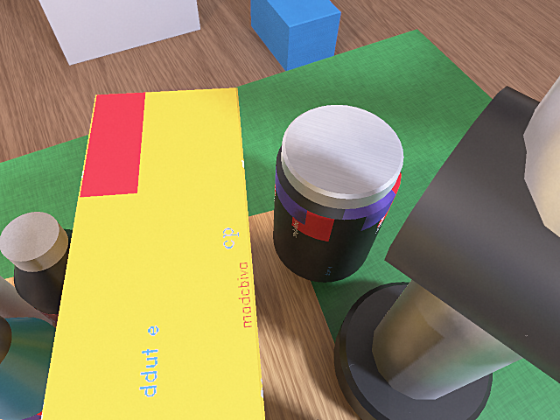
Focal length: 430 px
- How far back from the lens is the jar at column 333, row 190 in inches? No need to be exact.
= 10
- What depth would a depth sensor at the camera report for the spot at column 6, row 273 in inches? No need to be exact.
= 14
- what is distance between the jar at column 333, row 190 and the spot at column 344, row 346
Answer in inches. No need to be exact.
= 4
- Is it the spot at column 445, row 69 or the spot at column 21, row 389 that's closer to the camera?
= spot at column 21, row 389
- For the spot at column 188, row 416 and the spot at column 344, row 346, whose distance to the camera is larger?
= spot at column 344, row 346
- what is distance of the spot at column 162, row 403 to the camera
Answer in inches. No need to be exact.
= 5
- For this image, determine the depth of the spot at column 493, row 263. Answer in inches. No need to be exact.
= 5
- Next, the distance between the spot at column 21, row 389 and the spot at column 493, row 263. Answer in inches. No need to be exact.
= 8
